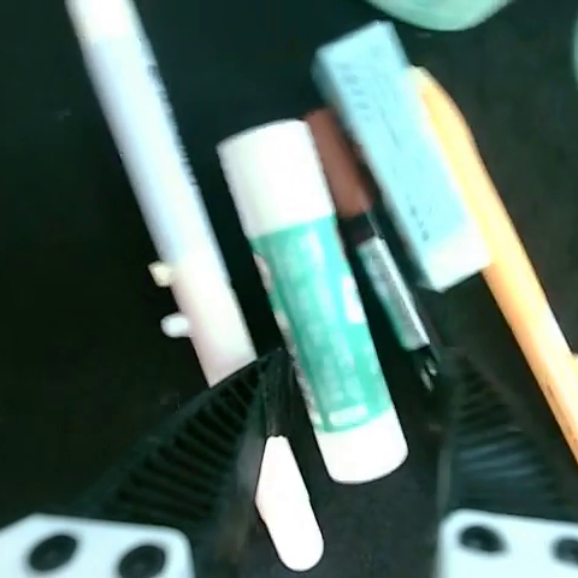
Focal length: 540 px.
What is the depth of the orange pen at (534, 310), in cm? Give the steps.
Physical size ≈ 1.2 cm
Edges: (509, 323), (548, 304)
Size in pixels = √((548 - 509)² + (323 - 304)²) = 43 px
Distance = focal length × physical size / size in pixels = 540 × 1.2 / 43 = 15.1 cm
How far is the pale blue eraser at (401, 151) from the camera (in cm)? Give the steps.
Physical size ≈ 6.8 cm
Edges: (344, 36), (465, 277)
Size in pixels = √((465 - 344)² + (277 - 36)²) = 270 px
Distance = focal length × physical size / size in pixels = 540 × 6.8 / 270 = 13.6 cm
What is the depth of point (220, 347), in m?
0.14
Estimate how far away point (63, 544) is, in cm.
7.4
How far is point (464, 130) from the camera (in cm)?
14.8
